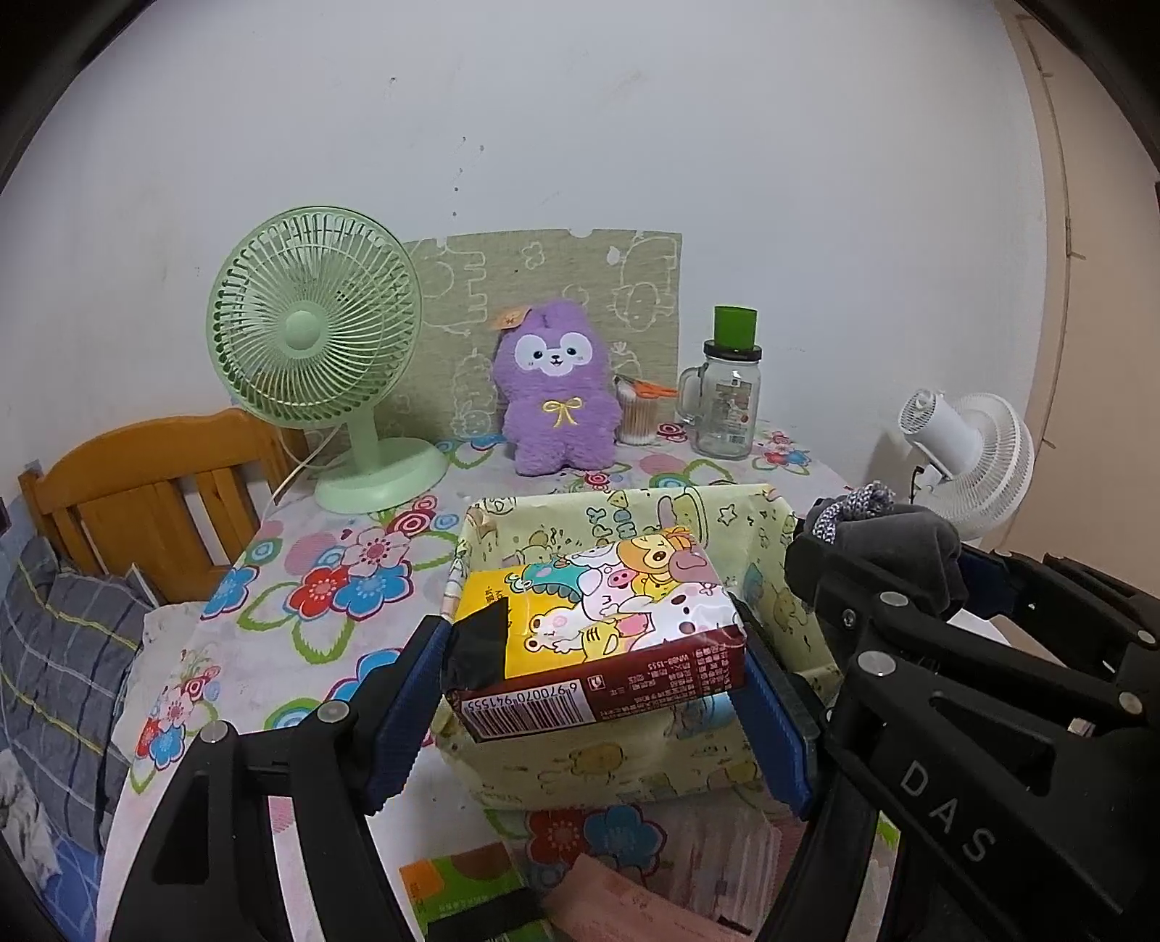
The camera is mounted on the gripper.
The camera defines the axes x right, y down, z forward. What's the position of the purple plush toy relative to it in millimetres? (-39, -158, 489)
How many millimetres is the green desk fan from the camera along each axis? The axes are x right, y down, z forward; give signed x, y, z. (-230, -152, 302)
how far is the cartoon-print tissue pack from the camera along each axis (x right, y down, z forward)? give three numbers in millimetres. (10, 27, 99)
